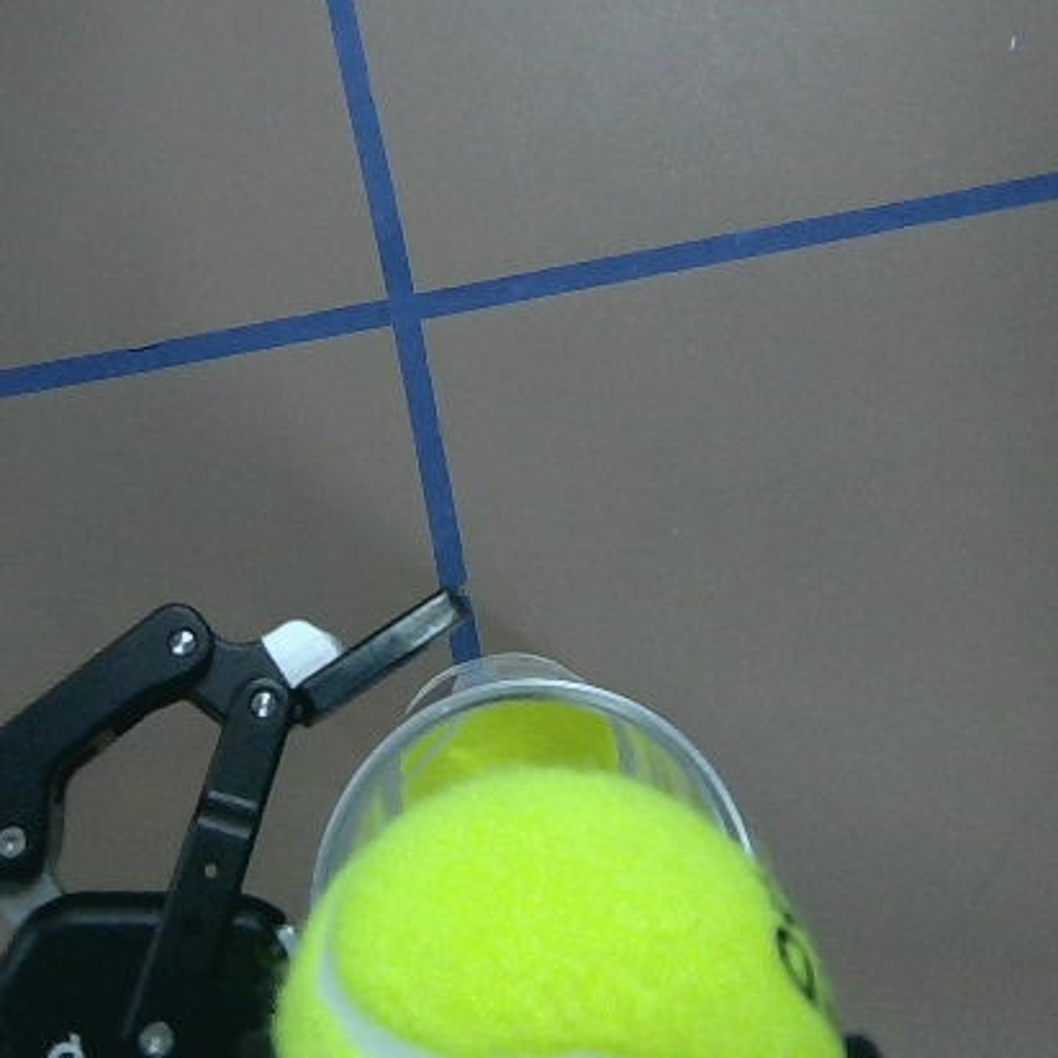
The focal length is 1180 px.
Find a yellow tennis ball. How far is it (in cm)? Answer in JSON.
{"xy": [545, 910], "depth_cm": 12.9}
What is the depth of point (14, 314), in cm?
42.9
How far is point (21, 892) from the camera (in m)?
0.226
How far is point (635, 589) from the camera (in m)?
0.414
